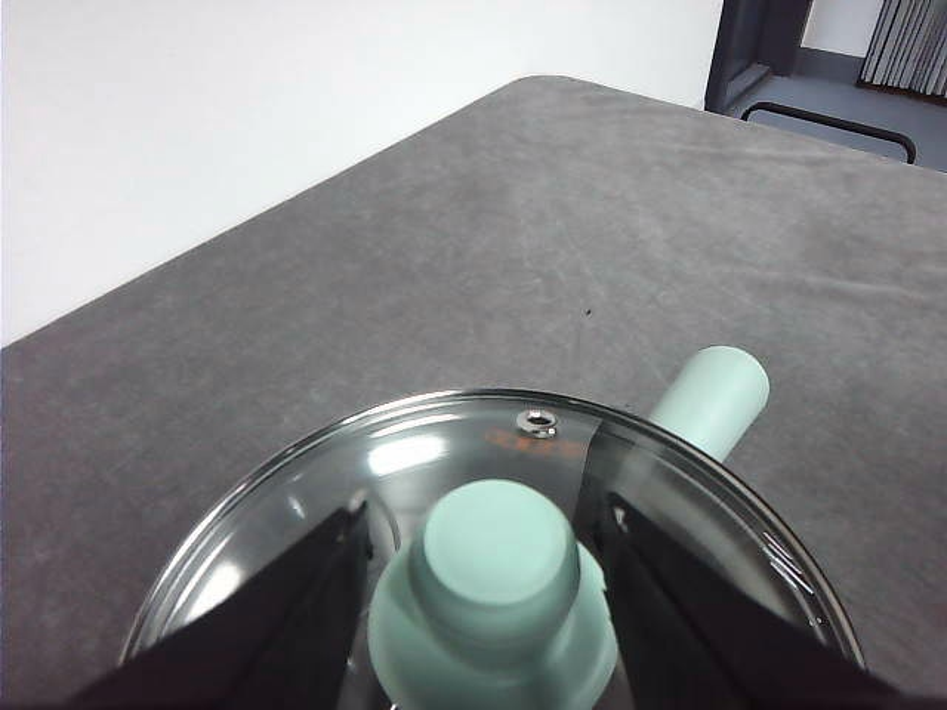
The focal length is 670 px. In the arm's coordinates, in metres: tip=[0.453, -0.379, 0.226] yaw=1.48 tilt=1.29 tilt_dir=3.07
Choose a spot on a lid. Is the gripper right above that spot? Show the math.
Lid: pixel (406, 451)
Going straight down, the gripper lands at: (489, 517)
Error right in the image ≈ -0.026 m
Error up in the image ≈ 0.058 m
Image right, in the arm's axes = (cos(yaw), sin(yaw)) = (cos(1.48), sin(1.48)) = (0.091, 0.996)
Image up, in the arm's axes = (-sin(yaw), cos(yaw)) = (-0.996, 0.091)
Move = error right × image right + error up × image up = -0.026 × (0.091, 0.996) + 0.058 × (-0.996, 0.091) = (-0.060, -0.021) m
Target = tip + move = (0.453, -0.379) + (-0.060, -0.021) = (0.393, -0.400) m
Length of the move = √((-0.060)² + (-0.021)²) = 0.064 m
Lined up (within 0.02 m)? 0.064 ≥ 0.02, so no
